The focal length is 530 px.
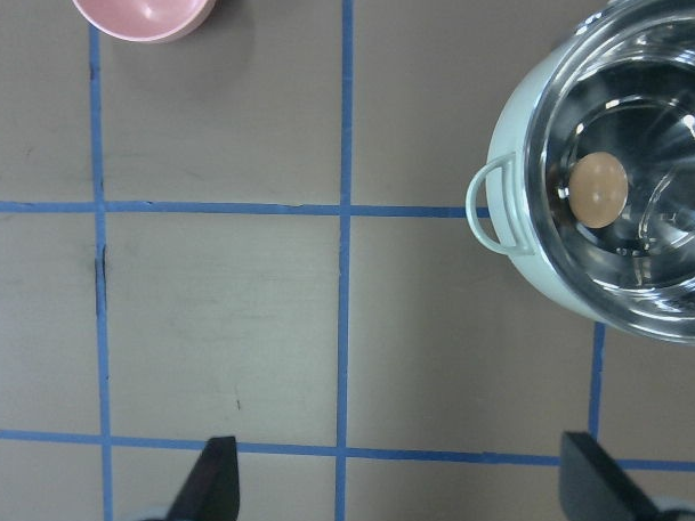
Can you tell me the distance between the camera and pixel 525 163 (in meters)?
0.346

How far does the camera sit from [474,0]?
1.533 ft

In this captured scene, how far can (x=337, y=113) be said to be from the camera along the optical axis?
19.11 inches

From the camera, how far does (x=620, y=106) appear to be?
428 millimetres

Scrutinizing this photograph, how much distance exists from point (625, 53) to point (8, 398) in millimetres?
640

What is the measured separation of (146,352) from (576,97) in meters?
0.453

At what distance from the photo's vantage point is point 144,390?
0.525 metres

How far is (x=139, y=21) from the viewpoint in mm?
481

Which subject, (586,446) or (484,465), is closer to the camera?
(586,446)

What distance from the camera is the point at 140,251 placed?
0.511 m

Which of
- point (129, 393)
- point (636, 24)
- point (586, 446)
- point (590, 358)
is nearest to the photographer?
point (586, 446)

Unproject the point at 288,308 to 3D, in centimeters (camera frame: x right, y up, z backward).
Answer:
(-5.7, -4.6, -50.7)

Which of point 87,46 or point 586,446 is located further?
point 87,46

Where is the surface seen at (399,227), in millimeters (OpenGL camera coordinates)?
(49, 31, -492)

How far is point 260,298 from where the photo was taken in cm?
50.8

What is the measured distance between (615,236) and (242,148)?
340 millimetres

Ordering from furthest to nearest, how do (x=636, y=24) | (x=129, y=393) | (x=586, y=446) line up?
(x=129, y=393), (x=636, y=24), (x=586, y=446)

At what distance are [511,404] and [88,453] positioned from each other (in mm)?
422

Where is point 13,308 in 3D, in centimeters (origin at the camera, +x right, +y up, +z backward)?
(-33.0, -4.7, -52.6)

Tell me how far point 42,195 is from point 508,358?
47.2cm

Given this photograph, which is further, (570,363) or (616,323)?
(570,363)

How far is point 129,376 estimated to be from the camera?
1.721 feet

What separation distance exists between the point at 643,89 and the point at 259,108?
0.327 meters
